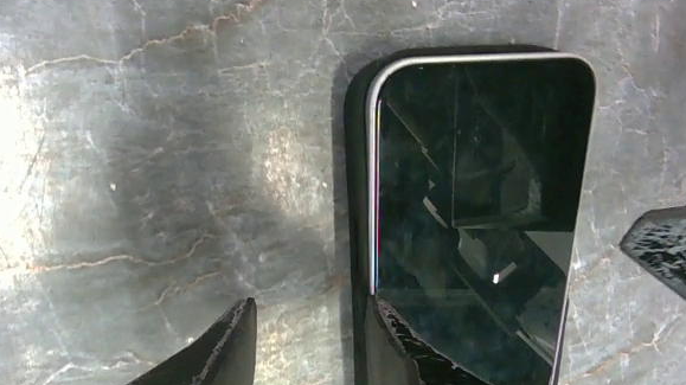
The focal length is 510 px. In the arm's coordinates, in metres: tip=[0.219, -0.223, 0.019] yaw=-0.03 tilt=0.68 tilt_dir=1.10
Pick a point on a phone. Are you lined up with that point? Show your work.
Phone: at (467, 117)
Where the gripper would land if lowered straight down: (299, 299)
Error right in the picture ~ 0.045 m
Error up in the picture ~ 0.055 m
Picture right, in the arm's axes = (cos(yaw), sin(yaw)) = (cos(-0.03), sin(-0.03)) = (1.000, -0.030)
Picture up, in the arm's axes = (-sin(yaw), cos(yaw)) = (0.030, 1.000)
Move = error right * picture right + error up * picture up = 0.045 * (1.000, -0.030) + 0.055 * (0.030, 1.000) = (0.047, 0.054) m
Target = tip + move = (0.219, -0.223) + (0.047, 0.054) = (0.266, -0.169) m
Distance to move = sqrt(0.047**2 + 0.054**2) = 0.072 m
Lined up (within 0.02 m)? 0.072 >= 0.02, so no
